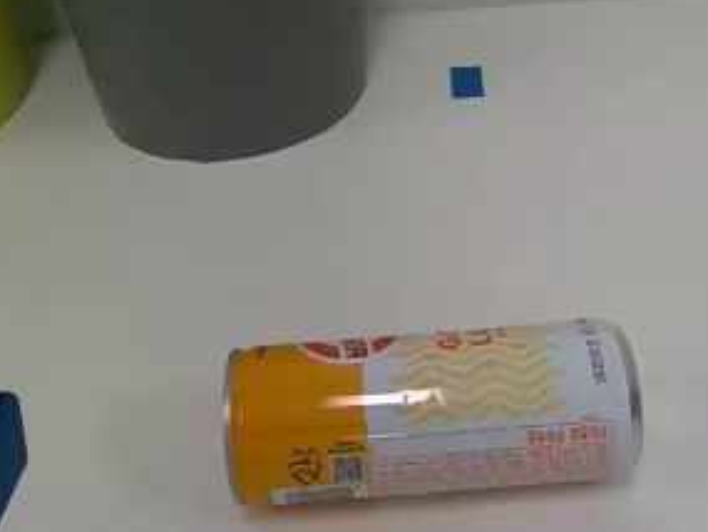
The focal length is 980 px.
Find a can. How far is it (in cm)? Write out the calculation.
Position in the image: (433, 413)
Opposite edges: (226, 431), (640, 397)
Apparent span = √((640 - 226)² + (431 - 397)²) = 415 px
Actual span ≈ 13.2 cm
Distance = focal length · actual span / apparent span = 980 · 13.2 / 415 = 31.2 cm
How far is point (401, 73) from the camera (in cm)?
59.5
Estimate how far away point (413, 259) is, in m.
0.444
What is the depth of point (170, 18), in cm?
47.5
